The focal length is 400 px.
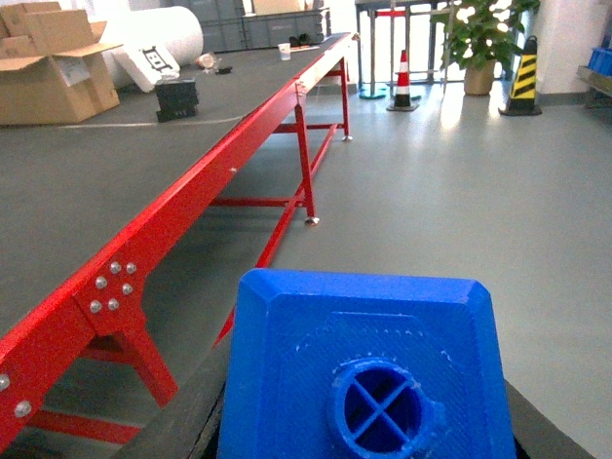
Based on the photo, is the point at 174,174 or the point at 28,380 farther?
the point at 174,174

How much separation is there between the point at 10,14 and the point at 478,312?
1.974 meters

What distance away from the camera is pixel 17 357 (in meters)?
0.517

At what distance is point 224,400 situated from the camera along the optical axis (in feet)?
0.212

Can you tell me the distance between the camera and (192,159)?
1057mm

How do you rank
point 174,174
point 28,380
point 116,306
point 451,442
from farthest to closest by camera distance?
point 174,174
point 116,306
point 28,380
point 451,442

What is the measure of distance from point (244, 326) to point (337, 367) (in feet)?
0.056

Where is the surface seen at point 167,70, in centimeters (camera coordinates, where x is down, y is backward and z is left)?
(-81.6, -203.7, 71.2)

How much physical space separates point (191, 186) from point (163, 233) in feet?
0.522

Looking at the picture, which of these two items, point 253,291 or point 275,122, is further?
point 275,122

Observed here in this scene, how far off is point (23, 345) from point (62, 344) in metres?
0.065

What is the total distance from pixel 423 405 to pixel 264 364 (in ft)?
0.084

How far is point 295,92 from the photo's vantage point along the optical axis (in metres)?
1.838

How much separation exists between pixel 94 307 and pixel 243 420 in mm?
687

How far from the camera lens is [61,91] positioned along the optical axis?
1.474 meters

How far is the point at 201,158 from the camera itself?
1.058m

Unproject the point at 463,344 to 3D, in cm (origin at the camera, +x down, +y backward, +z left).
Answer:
(1.9, -6.4, -2.6)

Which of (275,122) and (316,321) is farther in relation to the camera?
(275,122)

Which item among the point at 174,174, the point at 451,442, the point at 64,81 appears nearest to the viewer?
the point at 451,442

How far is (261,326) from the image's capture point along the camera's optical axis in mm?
64

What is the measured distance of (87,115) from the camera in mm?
1585

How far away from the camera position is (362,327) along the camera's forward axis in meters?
0.065

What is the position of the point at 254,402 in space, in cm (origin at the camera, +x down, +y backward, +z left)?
(2.7, -6.1, 0.8)
